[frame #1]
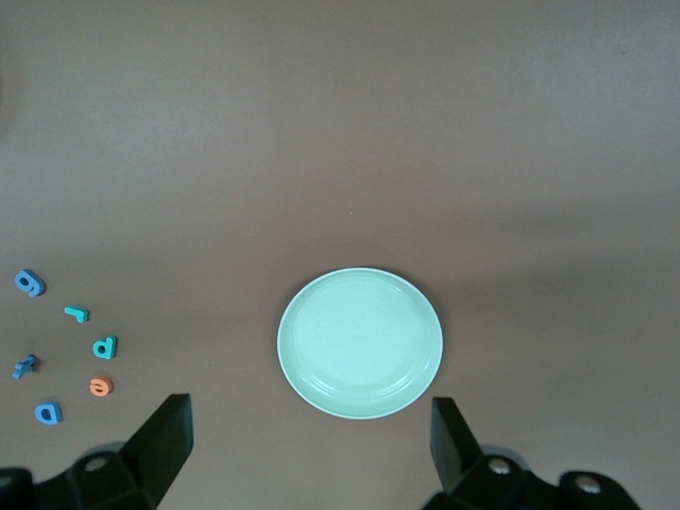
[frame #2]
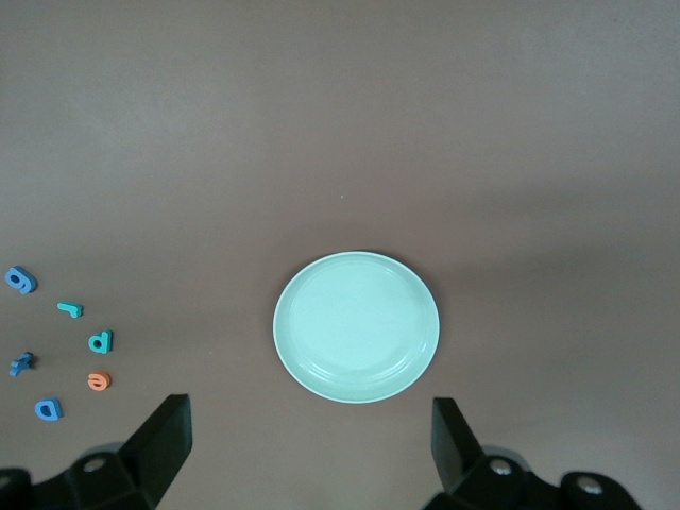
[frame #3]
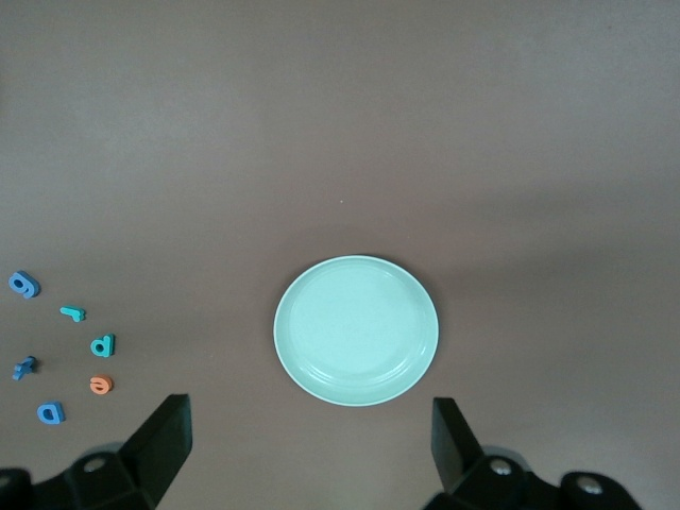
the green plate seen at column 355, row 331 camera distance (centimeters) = 51
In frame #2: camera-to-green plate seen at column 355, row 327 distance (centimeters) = 51
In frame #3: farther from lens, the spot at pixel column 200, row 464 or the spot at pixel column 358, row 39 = spot at pixel column 200, row 464
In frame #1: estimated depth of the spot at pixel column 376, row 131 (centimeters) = 45
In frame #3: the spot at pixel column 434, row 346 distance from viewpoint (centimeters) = 49
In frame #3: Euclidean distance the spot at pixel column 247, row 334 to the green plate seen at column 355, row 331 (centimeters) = 14
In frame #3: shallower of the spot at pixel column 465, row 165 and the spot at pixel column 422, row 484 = spot at pixel column 465, row 165
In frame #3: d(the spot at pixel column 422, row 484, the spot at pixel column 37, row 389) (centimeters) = 55
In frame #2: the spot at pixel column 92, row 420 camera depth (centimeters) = 56
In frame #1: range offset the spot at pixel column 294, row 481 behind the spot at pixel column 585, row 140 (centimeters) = 13
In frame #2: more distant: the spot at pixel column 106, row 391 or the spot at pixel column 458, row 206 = spot at pixel column 106, row 391
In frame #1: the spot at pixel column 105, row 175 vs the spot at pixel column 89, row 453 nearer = spot at pixel column 105, row 175
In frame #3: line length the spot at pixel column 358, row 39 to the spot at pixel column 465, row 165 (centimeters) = 18
